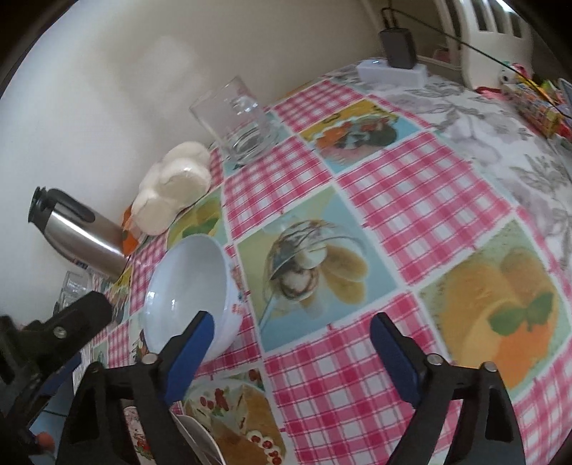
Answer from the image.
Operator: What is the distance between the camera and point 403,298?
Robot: 0.134m.
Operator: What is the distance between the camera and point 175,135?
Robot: 0.391m.
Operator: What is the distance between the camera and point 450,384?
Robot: 0.048m.
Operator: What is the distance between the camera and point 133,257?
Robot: 0.362m.
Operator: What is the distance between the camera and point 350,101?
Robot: 0.256m.
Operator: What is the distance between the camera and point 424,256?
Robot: 0.138m.
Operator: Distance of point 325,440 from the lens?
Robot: 0.111m.
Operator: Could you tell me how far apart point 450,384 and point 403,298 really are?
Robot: 0.091m.
